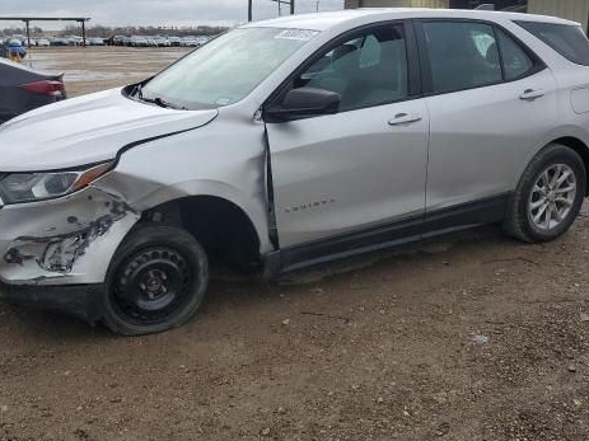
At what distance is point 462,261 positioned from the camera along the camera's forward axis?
16.7ft

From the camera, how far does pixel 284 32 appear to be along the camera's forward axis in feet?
14.7

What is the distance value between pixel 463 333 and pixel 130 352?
183 centimetres

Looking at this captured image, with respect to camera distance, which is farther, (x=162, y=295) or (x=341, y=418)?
(x=162, y=295)

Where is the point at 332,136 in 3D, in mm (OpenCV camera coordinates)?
(223, -492, 4076)

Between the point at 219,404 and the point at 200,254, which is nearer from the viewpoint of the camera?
the point at 219,404

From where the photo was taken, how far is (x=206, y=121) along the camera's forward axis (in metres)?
3.78

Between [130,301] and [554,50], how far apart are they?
144 inches

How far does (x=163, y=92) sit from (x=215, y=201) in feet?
3.69

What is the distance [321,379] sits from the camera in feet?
11.3

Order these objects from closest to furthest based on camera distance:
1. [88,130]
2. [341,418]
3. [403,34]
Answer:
[341,418], [88,130], [403,34]

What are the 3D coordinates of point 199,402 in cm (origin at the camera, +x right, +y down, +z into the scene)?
(-44, 84, 324)

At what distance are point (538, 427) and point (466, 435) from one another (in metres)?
0.33

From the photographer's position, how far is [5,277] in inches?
138

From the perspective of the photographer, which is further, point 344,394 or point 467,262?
point 467,262

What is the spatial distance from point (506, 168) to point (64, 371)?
10.6ft

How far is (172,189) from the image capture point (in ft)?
11.9

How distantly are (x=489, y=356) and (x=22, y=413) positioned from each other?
231cm

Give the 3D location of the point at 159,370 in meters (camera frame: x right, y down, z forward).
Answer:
(-0.67, 0.75, 3.49)

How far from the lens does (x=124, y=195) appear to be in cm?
355

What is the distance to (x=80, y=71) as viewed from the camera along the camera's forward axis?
27.2 meters

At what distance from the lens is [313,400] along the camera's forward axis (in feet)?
10.7

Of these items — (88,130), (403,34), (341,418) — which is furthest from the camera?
(403,34)
